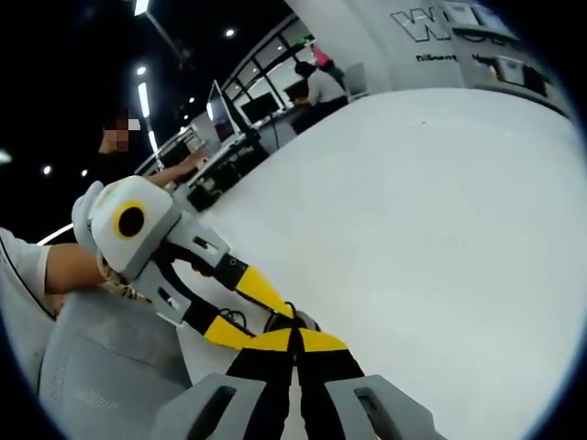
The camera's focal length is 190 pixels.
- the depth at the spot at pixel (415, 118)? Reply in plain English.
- 1.1 ft, roughly.
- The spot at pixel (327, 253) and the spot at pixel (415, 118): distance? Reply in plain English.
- I'd say 1.4 ft.
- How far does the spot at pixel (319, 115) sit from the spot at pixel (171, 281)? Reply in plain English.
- Roughly 6.7 ft.
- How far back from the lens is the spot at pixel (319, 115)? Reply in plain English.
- Close to 5.6 ft.
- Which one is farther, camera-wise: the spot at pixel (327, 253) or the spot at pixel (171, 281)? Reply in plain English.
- The spot at pixel (327, 253) is further.
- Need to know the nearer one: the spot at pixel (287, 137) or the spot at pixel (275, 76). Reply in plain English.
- The spot at pixel (287, 137), it seems.
